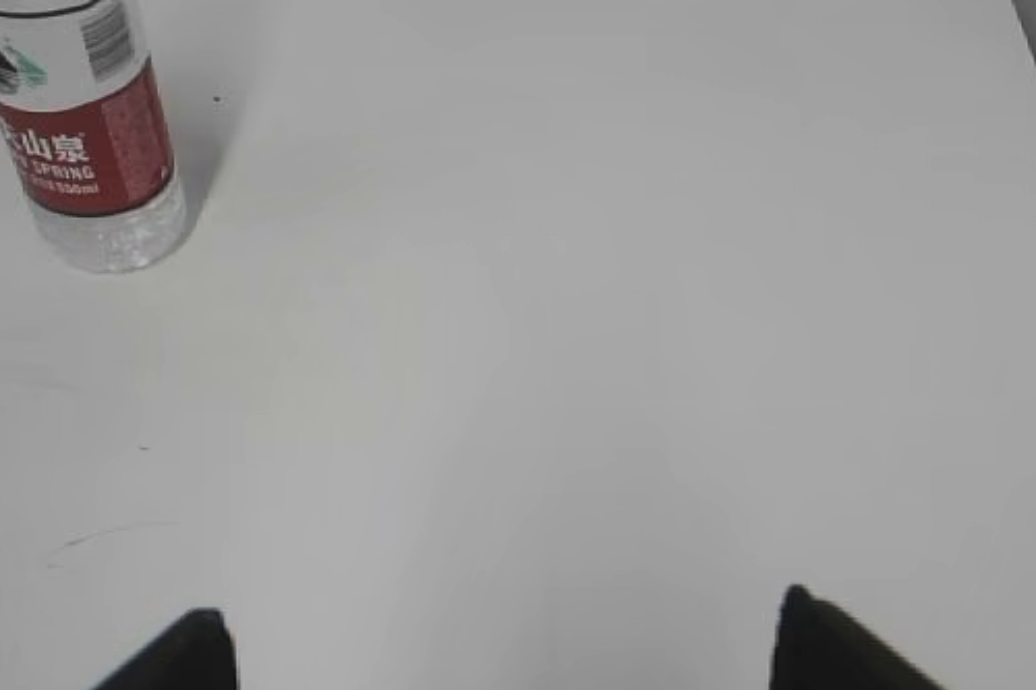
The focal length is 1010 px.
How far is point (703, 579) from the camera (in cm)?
38.1
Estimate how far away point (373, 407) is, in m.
0.42
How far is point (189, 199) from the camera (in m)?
0.49
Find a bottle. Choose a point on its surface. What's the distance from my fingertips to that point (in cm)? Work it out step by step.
Where the fingertips would meet: pixel (506, 672), depth ≈ 12.1 cm
Bottle: pixel (73, 129), depth ≈ 38.8 cm
Ahead = object depth - fingertip depth = 38.8 - 12.1 = 26.7 cm
Right of the fingertips ≈ -16.7 cm
Down from the fingertips ≈ -15.1 cm
Straight-line distance = sqrt(ahead^2 + right^2 + down^2) = sqrt(26.7^2 + (-16.7)^2 + (-15.1)^2) = 34.9 cm
